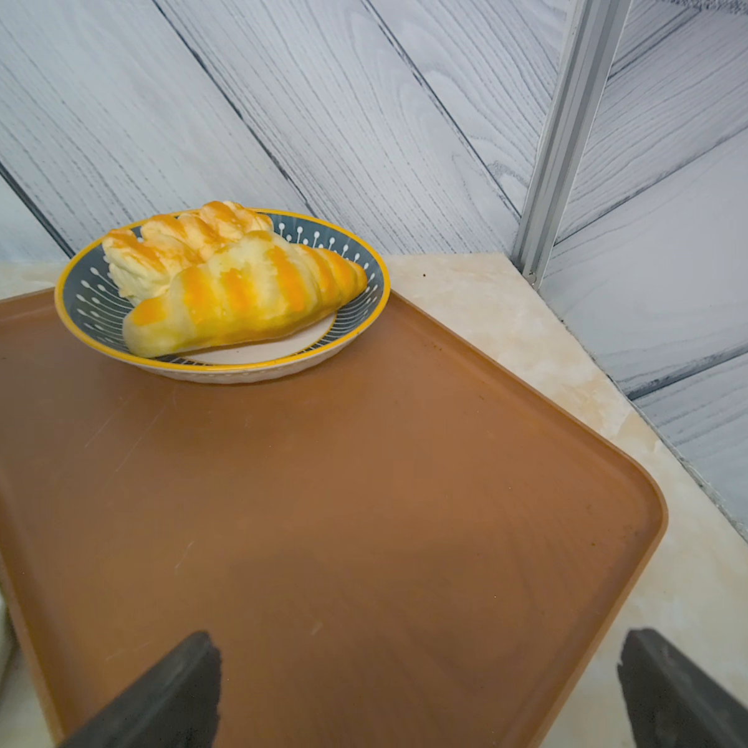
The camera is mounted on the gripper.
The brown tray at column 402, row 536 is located 11 centimetres from the end effector's fingertips.
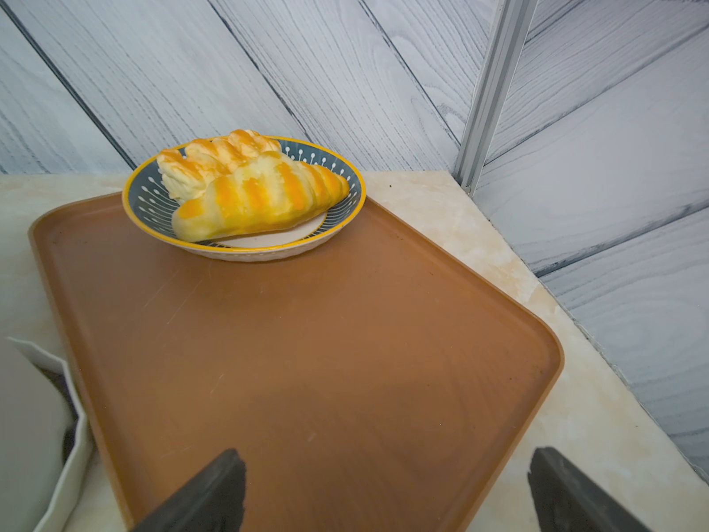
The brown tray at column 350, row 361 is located 11 centimetres from the end effector's fingertips.
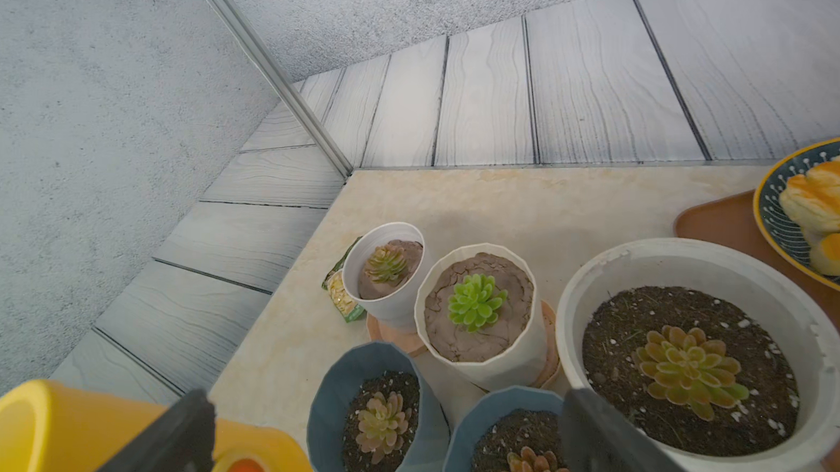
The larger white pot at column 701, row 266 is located 33 centimetres from the end effector's fingertips.
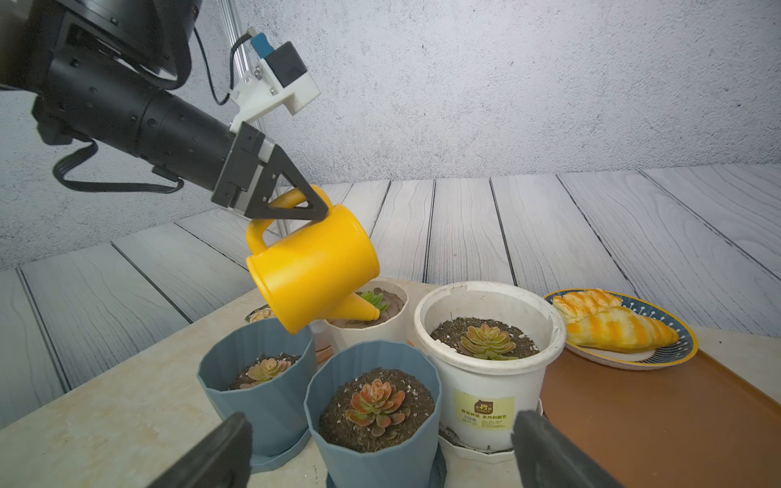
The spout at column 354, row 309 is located 24 centimetres from the end effector's fingertips.
